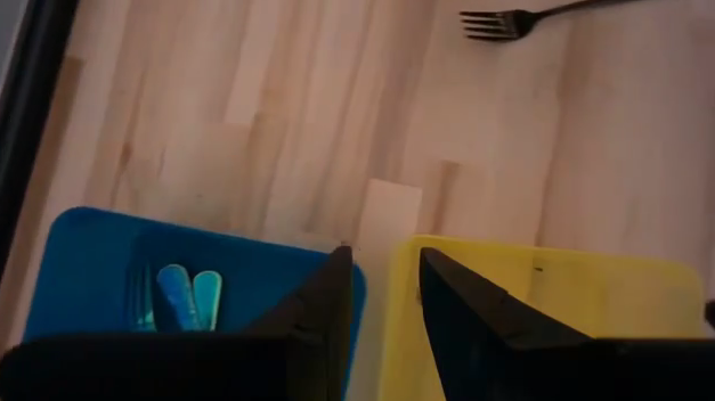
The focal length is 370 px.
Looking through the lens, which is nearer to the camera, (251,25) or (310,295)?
(310,295)

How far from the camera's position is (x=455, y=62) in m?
0.291

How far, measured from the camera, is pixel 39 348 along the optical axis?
0.113ft

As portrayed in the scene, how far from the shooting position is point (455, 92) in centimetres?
28.9

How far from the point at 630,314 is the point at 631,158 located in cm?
12.2

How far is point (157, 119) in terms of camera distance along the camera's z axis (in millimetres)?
284

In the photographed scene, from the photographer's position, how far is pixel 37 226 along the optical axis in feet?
0.909

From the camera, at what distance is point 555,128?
28.9 cm

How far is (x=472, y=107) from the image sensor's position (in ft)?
0.947

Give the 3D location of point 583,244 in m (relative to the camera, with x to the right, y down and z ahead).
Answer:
(0.175, 0.034, 0.282)

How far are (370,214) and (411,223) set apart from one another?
3.2 cm

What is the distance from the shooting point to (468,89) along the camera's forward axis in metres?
0.290

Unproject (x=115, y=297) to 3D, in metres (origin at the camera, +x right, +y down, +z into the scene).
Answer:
(-0.176, 0.071, 0.267)

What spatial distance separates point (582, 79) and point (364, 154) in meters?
0.185

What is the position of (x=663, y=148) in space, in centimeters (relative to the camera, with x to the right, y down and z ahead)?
(24.4, -4.1, 28.9)

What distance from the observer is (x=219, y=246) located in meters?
0.276

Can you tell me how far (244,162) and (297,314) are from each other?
23.7 centimetres

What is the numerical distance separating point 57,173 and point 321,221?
203 mm

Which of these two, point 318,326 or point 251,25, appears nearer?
point 318,326

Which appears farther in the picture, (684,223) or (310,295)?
(684,223)

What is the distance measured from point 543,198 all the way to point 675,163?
0.112m
